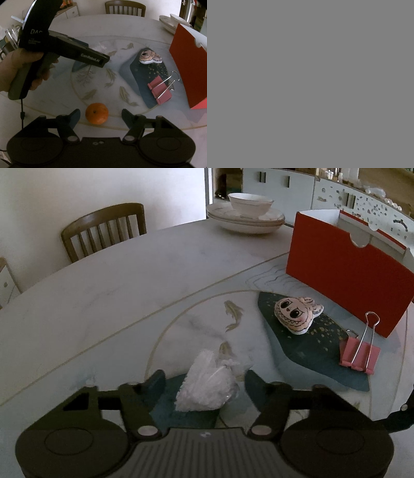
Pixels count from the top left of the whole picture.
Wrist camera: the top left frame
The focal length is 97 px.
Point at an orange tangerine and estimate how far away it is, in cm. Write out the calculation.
Pixel: (96, 113)
Endpoints: (85, 113), (108, 113)
Span in pixels = 108 − 85 = 23 px
True span ≈ 3.7 cm
Distance from the camera = focal length × true span / span in pixels = 97 × 3.7 / 23 = 15.6 cm
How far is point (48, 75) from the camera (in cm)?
16.2
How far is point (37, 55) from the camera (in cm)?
10.3
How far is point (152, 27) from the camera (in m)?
0.338
